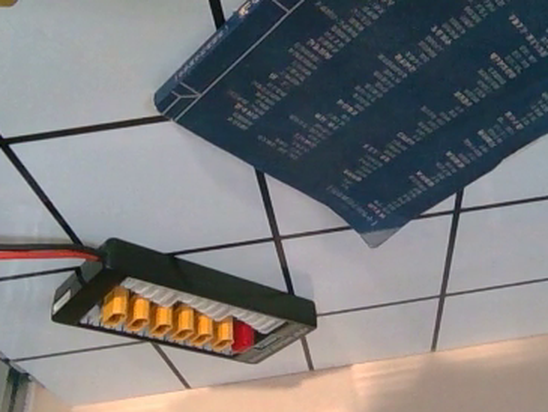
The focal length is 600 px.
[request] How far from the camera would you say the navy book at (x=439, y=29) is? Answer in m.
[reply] 0.205 metres.
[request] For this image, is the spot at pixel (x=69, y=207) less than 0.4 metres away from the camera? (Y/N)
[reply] Y.
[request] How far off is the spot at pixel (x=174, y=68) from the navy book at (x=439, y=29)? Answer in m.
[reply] 0.099 metres.
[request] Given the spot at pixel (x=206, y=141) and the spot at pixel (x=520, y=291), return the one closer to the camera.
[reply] The spot at pixel (x=206, y=141).
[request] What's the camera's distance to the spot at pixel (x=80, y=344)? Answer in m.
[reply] 0.408 metres.
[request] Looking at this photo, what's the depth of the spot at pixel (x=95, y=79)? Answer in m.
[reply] 0.230 metres.
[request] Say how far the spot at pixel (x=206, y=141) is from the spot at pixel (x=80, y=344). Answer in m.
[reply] 0.214 metres.
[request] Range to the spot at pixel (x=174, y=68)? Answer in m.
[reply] 0.227 metres.
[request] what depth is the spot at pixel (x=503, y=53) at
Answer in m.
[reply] 0.214 metres.
